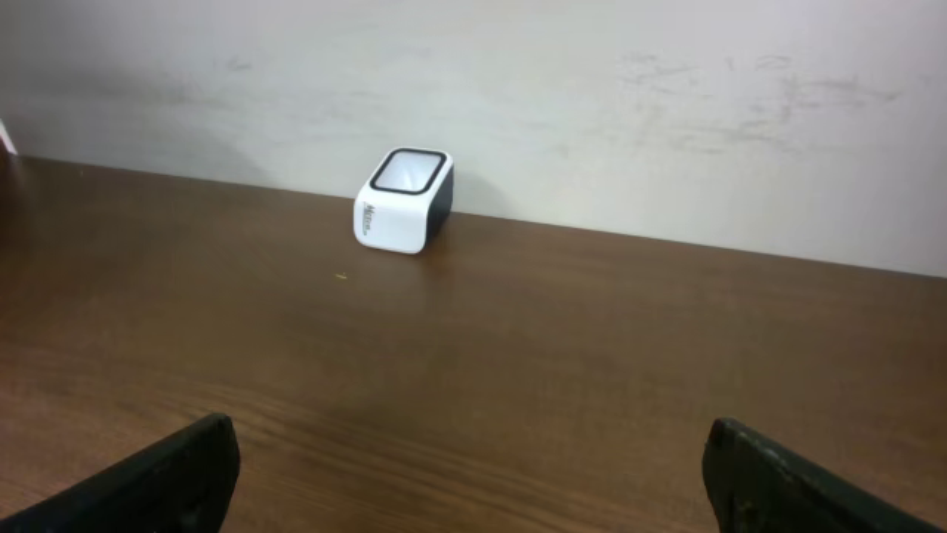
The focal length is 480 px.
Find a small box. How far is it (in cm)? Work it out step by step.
Location: (406, 197)
Endpoints: (359, 191), (450, 206)
Span in the image = sqrt((450 - 359)^2 + (206 - 191)^2) = 92 px
True span: about 11.1 cm
Depth = focal length * true span / span in the image = 480 * 11.1 / 92 = 57.9 cm
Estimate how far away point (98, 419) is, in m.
0.323
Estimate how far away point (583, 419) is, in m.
0.333
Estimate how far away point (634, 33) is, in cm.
50.2
